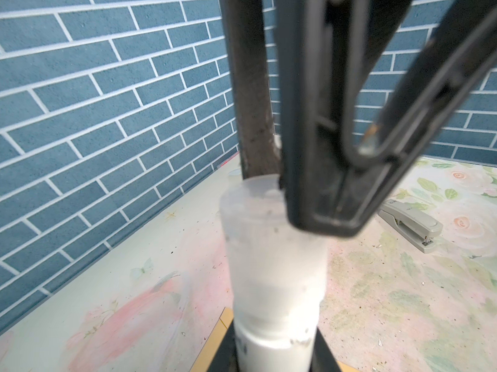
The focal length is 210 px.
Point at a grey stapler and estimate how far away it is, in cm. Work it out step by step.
Pixel: (419, 228)
Edges: (402, 234), (420, 211)
Size in pixels = sqrt((420 - 402)**2 + (234 - 211)**2) = 29 px
Actual size ~ 5.0 cm
Depth = focal length * actual size / size in pixels = 210 * 5.0 / 29 = 36.2 cm
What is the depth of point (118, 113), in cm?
44.2
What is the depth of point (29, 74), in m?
0.34
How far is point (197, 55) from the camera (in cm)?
54.8
